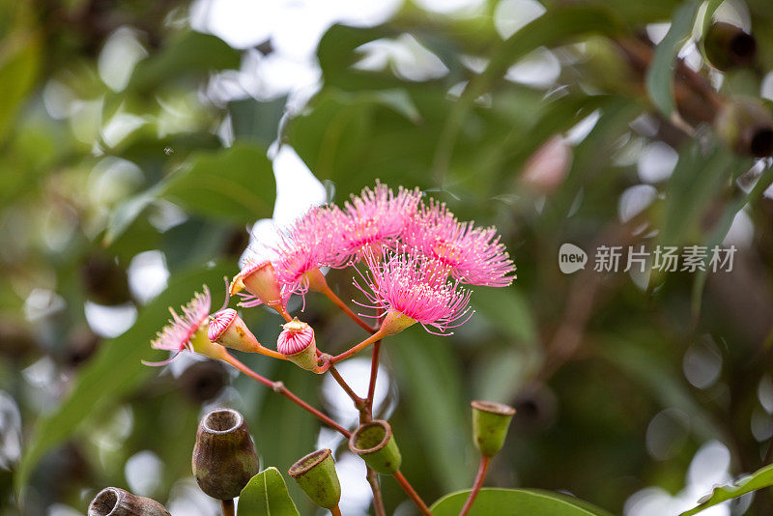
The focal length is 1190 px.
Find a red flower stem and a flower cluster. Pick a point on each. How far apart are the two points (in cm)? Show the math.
Red flower stem: at (286, 394), depth ≈ 34.9 cm
Flower cluster: at (387, 280), depth ≈ 34.8 cm
Gap in the image plane ≈ 4.5 cm
Depth gap = 34.9 - 34.8 = 0.1 cm
Distance = sqrt(gap in the image plane^2 + depth gap^2) = sqrt(4.5^2 + 0.1^2) = 4.5 cm
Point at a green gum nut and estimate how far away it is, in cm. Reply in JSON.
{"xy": [223, 454], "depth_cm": 33.7}
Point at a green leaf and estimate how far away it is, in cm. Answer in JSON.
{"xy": [112, 370], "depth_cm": 49.1}
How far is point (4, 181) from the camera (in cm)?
67.8
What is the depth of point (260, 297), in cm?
35.7
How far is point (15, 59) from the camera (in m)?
0.691
